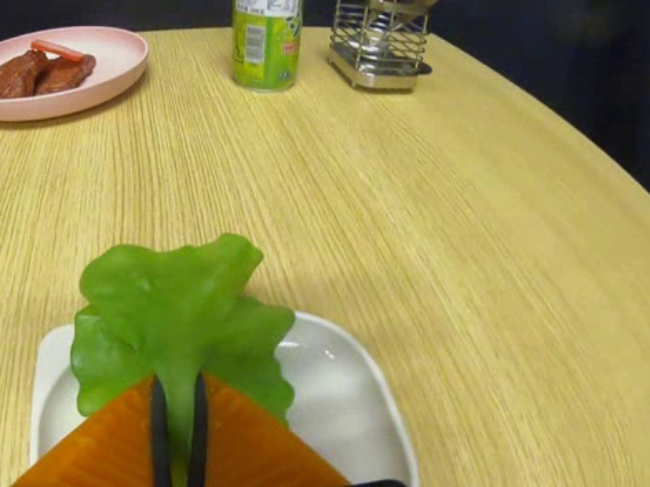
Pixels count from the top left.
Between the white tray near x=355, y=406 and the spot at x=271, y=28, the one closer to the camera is the white tray near x=355, y=406.
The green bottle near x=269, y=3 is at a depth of thirty-two centimetres.
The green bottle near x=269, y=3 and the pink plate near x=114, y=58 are twenty centimetres apart.
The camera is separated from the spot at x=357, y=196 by twenty-nine centimetres.
